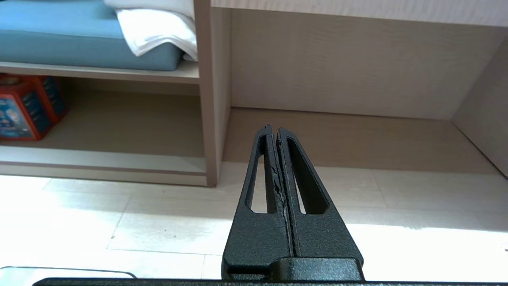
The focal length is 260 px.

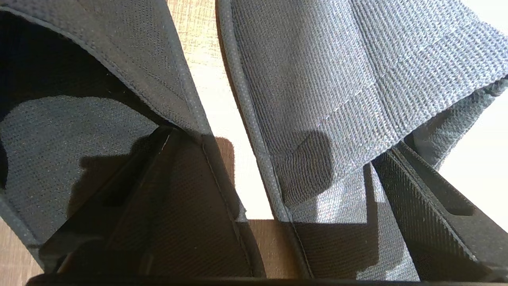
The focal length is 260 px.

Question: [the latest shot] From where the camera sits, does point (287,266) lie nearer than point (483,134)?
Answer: yes

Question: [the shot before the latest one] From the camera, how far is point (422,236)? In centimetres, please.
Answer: 81.7

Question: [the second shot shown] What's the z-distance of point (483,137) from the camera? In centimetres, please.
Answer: 15.0

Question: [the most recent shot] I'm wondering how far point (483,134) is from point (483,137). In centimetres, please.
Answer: 0.2

